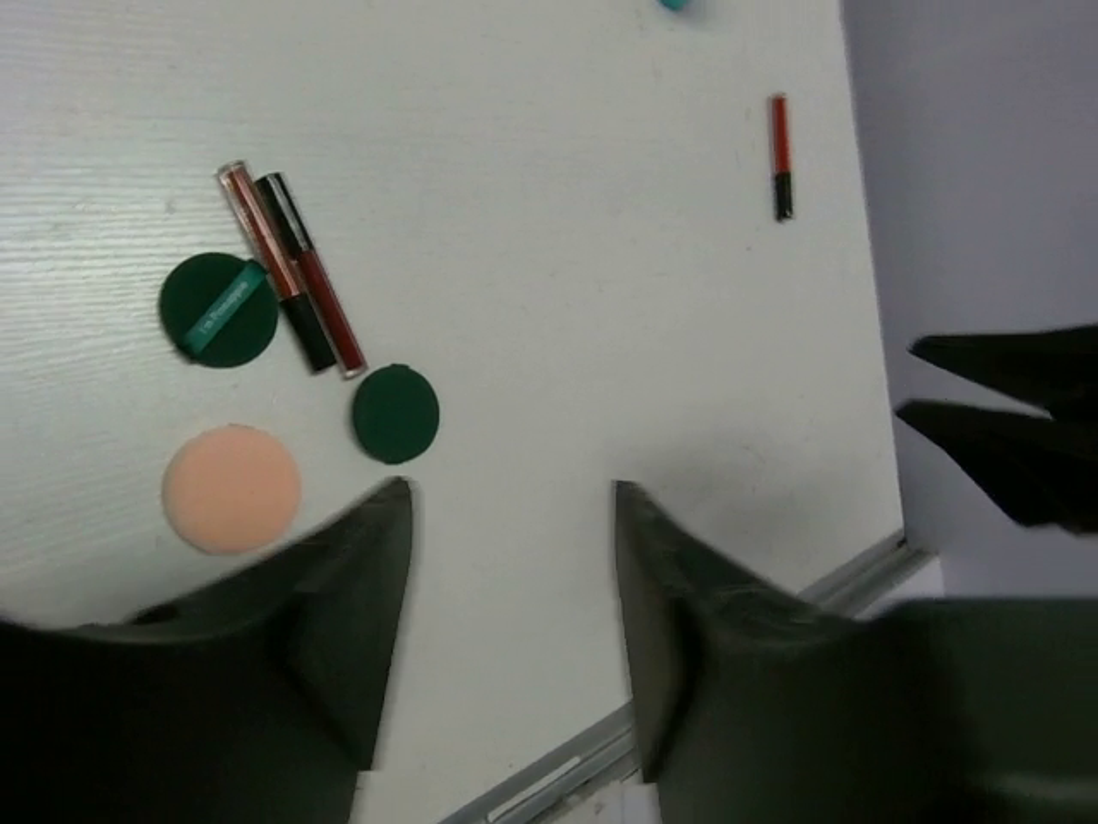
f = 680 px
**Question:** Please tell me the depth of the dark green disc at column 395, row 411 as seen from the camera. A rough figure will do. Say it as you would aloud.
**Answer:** fourteen inches

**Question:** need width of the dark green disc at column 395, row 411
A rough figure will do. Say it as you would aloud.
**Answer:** two inches

